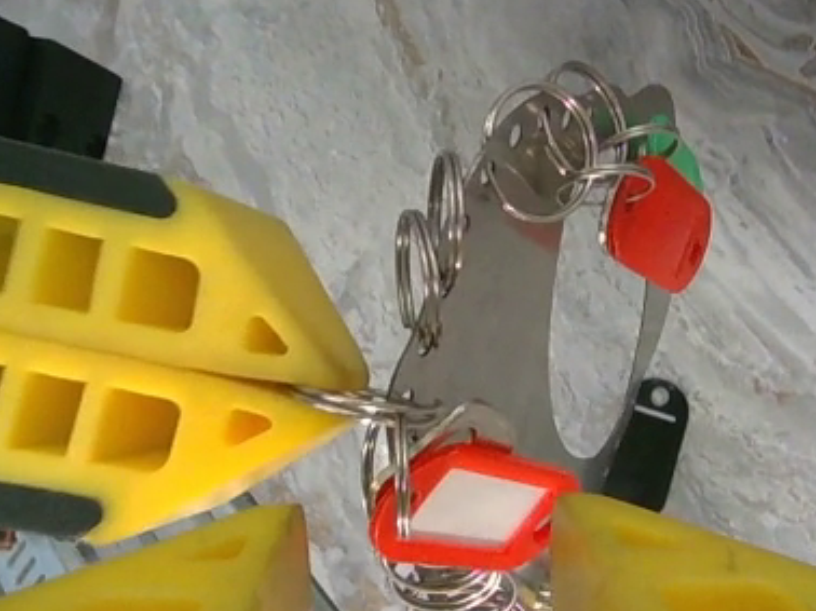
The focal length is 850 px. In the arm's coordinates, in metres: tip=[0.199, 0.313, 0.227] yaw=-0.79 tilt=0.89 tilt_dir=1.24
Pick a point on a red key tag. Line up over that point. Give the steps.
Red key tag: pixel (484, 499)
Going straight down, the gripper lands at: (744, 511)
Gap right in the image ~ -0.012 m
Gap up in the image ~ 0.005 m
Image right, in the arm's axes = (cos(yaw), sin(yaw)) = (cos(-0.79), sin(-0.79)) = (0.704, -0.710)
Image up, in the arm's axes = (-sin(yaw), cos(yaw)) = (0.710, 0.704)
Move = gap right * image right + gap up * image up = -0.012 * (0.704, -0.710) + 0.005 * (0.710, 0.704) = (-0.005, 0.012) m
New position = tip + move = (0.199, 0.313) + (-0.005, 0.012) = (0.194, 0.325) m
Distance to move = sqrt((-0.005)**2 + 0.012**2) = 0.013 m
Already lined up (within 0.02 m)? 0.013 < 0.02, so yes
